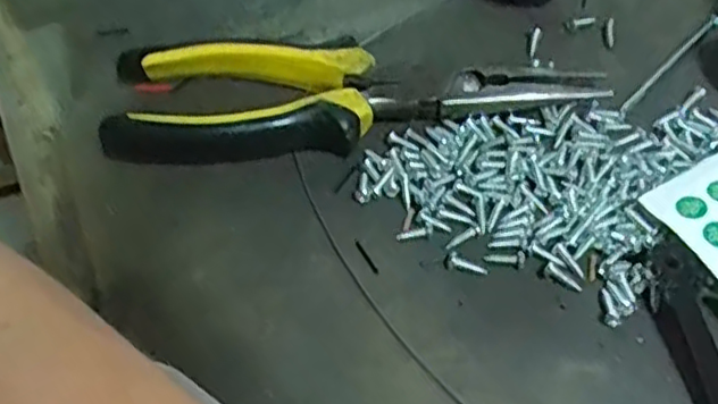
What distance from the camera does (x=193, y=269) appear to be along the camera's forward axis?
25.1cm

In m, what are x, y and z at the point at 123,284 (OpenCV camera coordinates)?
(-0.079, 0.028, 0.251)

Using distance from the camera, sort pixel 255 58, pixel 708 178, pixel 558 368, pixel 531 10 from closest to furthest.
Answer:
pixel 558 368 < pixel 708 178 < pixel 255 58 < pixel 531 10

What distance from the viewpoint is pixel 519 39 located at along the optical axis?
0.33 metres

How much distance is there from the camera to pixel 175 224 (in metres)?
0.27

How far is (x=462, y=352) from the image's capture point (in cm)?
24.0

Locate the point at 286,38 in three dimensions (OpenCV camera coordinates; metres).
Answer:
(-0.033, -0.074, 0.340)

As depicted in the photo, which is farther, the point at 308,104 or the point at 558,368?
the point at 308,104

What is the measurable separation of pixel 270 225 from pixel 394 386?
2.83 inches

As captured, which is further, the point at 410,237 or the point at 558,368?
the point at 410,237

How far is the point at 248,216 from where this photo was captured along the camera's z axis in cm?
26.5

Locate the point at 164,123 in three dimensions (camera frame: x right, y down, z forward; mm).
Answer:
(-72, -29, 278)

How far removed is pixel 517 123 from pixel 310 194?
8.8 cm

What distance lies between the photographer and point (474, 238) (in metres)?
0.27

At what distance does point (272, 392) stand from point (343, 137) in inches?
4.00

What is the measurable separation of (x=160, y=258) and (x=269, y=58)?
3.93 inches

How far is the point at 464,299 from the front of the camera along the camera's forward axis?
0.25 metres

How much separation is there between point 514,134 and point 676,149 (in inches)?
2.43

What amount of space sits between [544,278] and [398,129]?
8.3 centimetres

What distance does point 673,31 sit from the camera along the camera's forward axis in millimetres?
332

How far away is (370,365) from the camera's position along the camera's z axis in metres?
0.23

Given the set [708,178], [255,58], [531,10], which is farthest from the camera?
[531,10]

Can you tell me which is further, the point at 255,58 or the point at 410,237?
the point at 255,58
